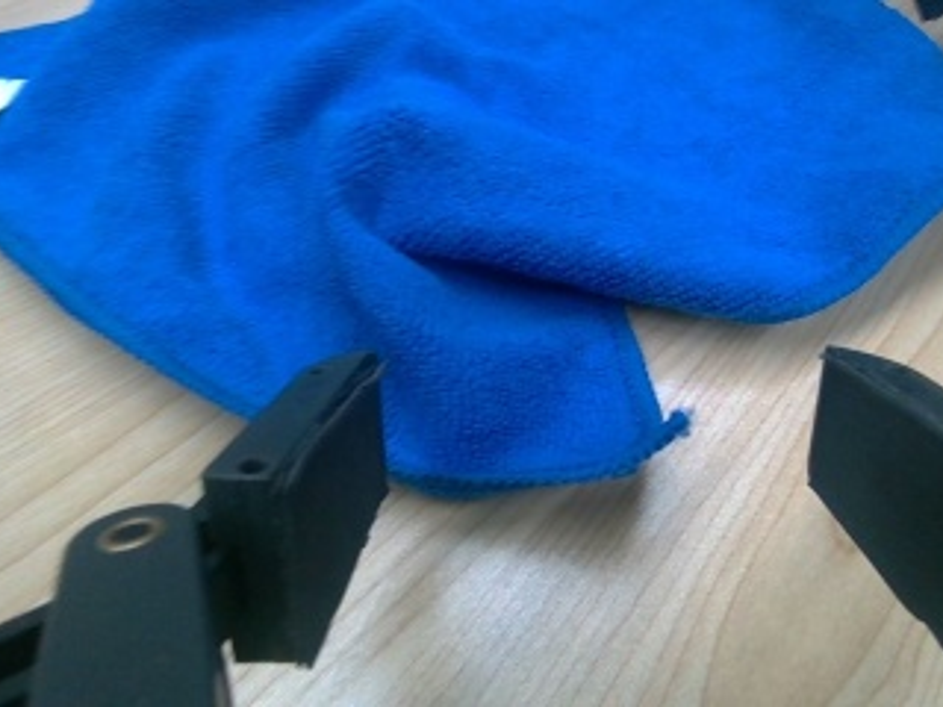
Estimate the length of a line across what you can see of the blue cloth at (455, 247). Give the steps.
Real span ≈ 22.3 cm
Opposite edges: (4, 247), (897, 247)
Span in the image = 897 - 4 = 893 px
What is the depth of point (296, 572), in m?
0.07
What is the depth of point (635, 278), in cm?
14.8
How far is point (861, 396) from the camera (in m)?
0.09
